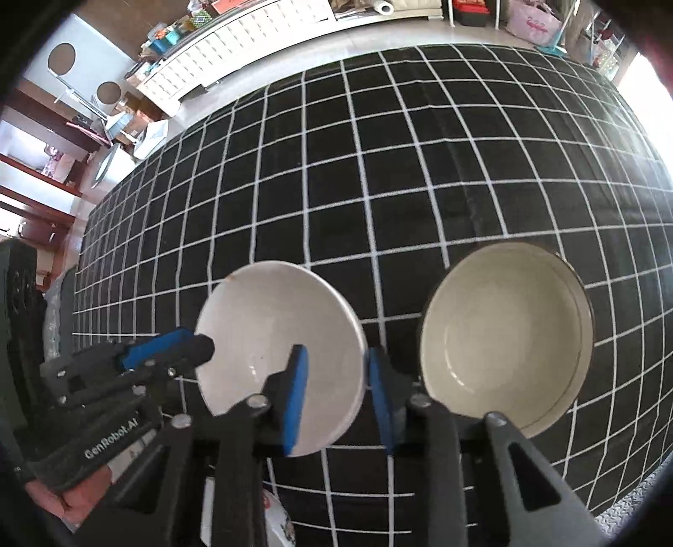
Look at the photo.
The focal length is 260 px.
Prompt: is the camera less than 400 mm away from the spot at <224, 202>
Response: Yes

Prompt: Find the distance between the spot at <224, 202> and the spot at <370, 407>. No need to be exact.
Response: 231 mm

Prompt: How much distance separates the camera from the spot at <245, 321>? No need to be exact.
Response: 159 mm

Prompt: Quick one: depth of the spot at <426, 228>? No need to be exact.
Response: 175 mm

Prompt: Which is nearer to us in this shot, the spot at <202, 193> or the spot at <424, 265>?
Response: The spot at <424, 265>

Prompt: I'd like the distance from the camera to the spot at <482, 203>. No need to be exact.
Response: 166 mm

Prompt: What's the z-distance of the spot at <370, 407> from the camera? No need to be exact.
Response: 165 mm

